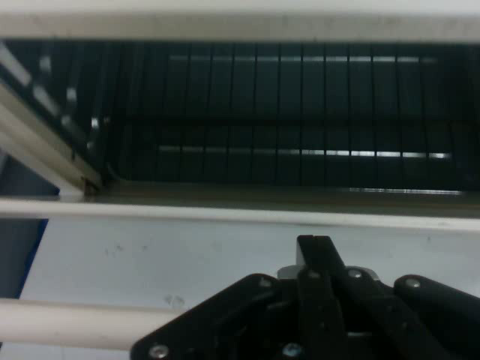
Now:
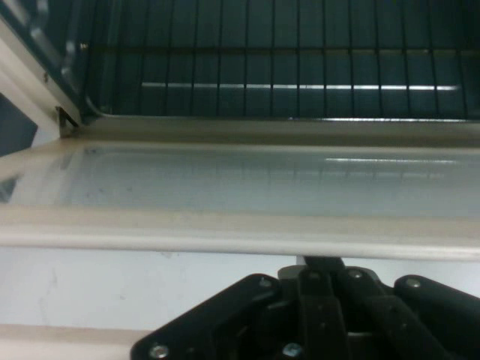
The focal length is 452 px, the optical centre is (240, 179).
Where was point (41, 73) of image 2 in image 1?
[69, 154]
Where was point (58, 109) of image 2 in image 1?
[83, 179]
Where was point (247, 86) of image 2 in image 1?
[253, 150]
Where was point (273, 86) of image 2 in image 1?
[277, 151]
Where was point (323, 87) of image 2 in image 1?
[323, 152]
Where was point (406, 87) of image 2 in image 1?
[400, 153]
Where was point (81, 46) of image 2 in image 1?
[104, 120]
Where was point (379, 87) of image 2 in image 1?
[374, 153]
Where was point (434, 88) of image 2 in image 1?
[426, 154]
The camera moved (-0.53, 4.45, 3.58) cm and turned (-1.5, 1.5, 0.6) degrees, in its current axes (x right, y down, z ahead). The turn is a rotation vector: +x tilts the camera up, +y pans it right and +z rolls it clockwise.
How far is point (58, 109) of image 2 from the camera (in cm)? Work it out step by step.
Same point in image 1: (83, 179)
Lens distortion: small
With the camera's turn undone = (83, 179) rotated by (1.5, -1.5, -0.6) degrees = (70, 169)
Parallax in y = 169 - 109 = 60 px
Pixels from centre = 169 - 179 = -10 px
Depth = (focal length * move down - pixels from centre * move ahead) / parallax = (452 * 4.45 - (-10) * 3.58) / 60 = (2011.4 - (-35.8)) / 60 = 2047.2 / 60 = 34.1 cm
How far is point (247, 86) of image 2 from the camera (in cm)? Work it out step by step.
Same point in image 1: (253, 150)
Lens distortion: small
With the camera's turn undone = (253, 150) rotated by (1.5, -1.5, -0.6) degrees = (241, 138)
Parallax in y = 138 - 86 = 52 px
Pixels from centre = 138 - 179 = -41 px
Depth = (focal length * move down - pixels from centre * move ahead) / parallax = (452 * 4.45 - (-41) * 3.58) / 52 = (2011.4 - (-146.78)) / 52 = 2158.18 / 52 = 41.5 cm
